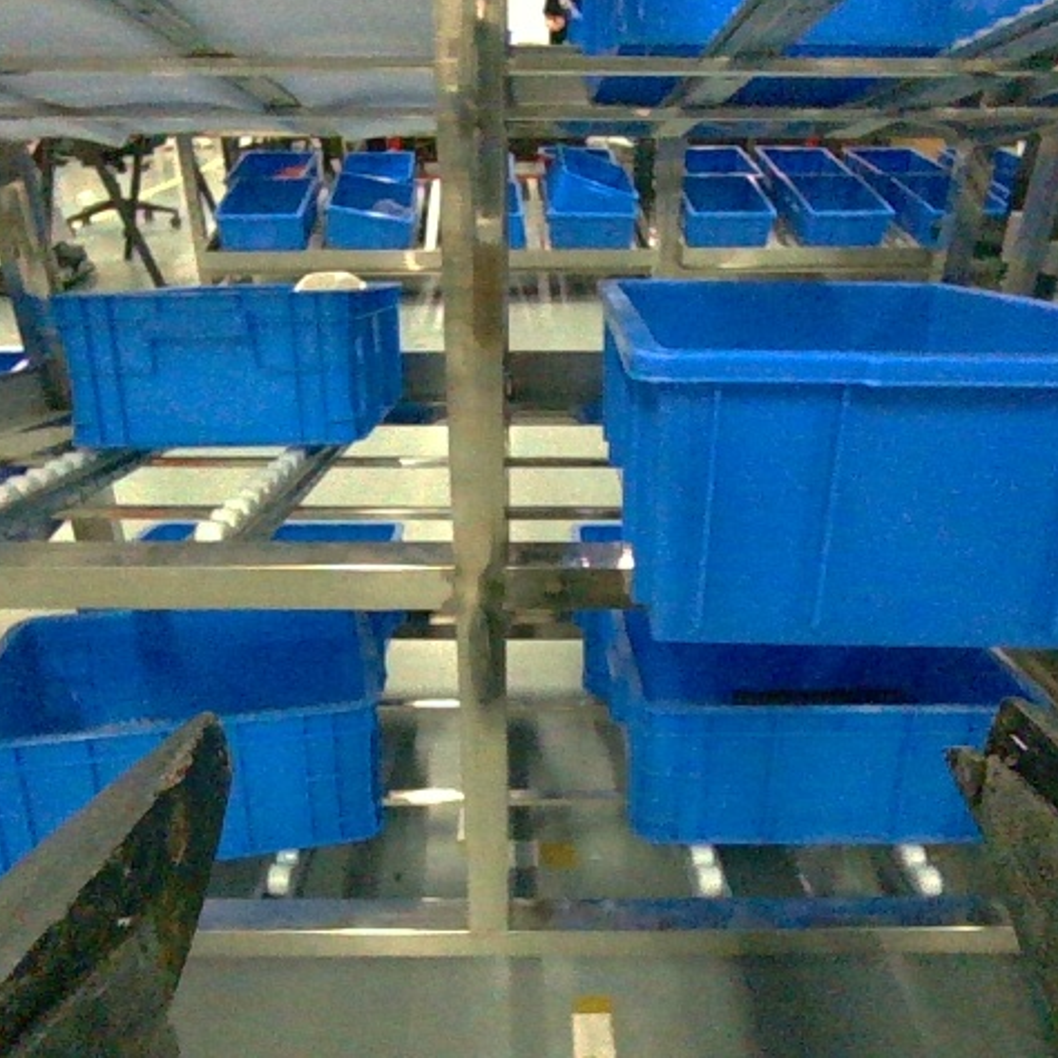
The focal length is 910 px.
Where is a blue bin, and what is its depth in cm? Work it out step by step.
Position in the image: (237, 364)
Edges: (226, 286), (229, 445)
Size in pixels = √((229 − 226)² + (445 − 286)²) = 159 px
Actual size ≈ 16.4 cm
Depth = focal length × actual size / size in pixels = 910 × 16.4 / 159 = 93.9 cm
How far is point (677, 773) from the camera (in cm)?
93.4
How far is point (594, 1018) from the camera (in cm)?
106.9
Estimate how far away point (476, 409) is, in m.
0.599
